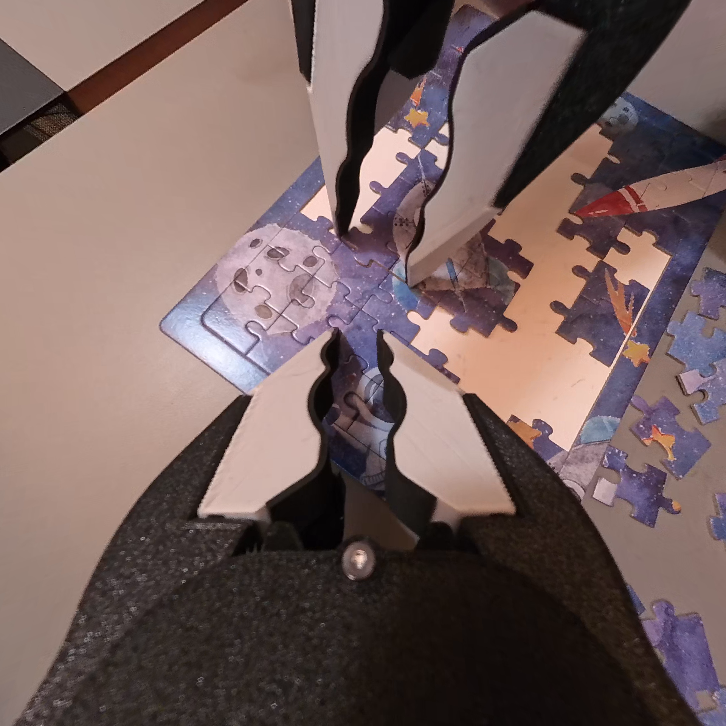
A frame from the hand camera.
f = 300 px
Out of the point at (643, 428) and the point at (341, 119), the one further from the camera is the point at (643, 428).
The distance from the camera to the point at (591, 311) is 0.17 m.
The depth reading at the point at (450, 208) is 0.11 m.
